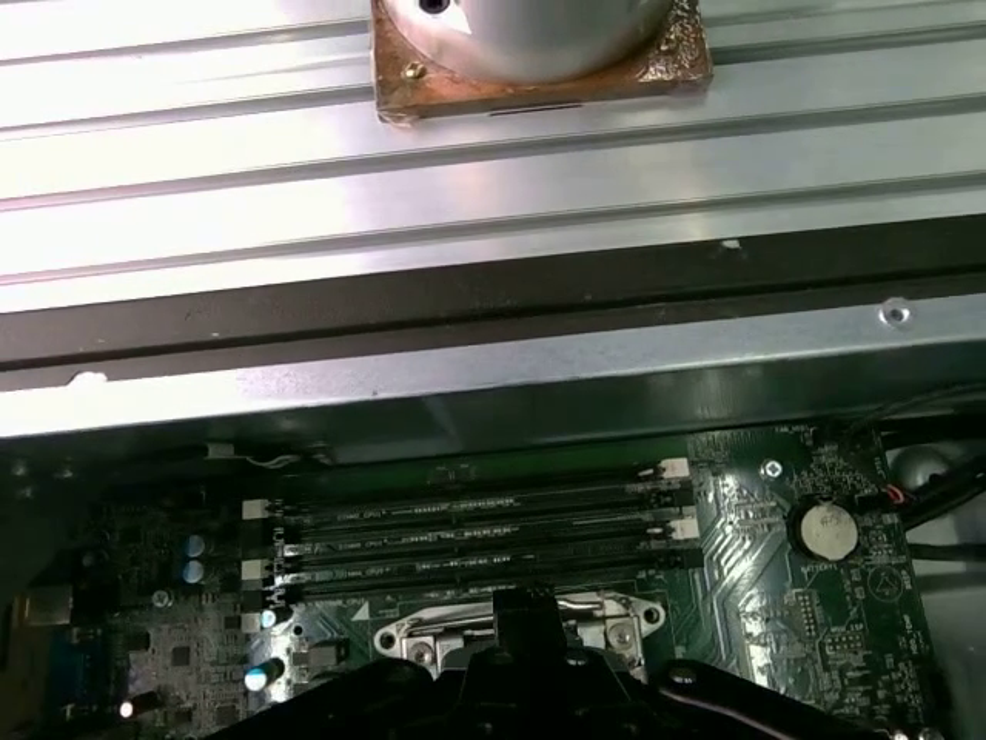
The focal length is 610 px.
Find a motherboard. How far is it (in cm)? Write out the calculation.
Position in the image: (744, 551)
Endpoints: (74, 589), (912, 575)
Size in the image = √((912 - 74)² + (589 - 575)²) = 838 px
Physical size ≈ 29.3 cm
Distance from the camera = focal length · physical size / size in the image = 610 · 29.3 / 838 = 21.3 cm
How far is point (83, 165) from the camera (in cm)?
28.8
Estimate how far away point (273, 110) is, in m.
0.291
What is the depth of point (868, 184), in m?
0.273
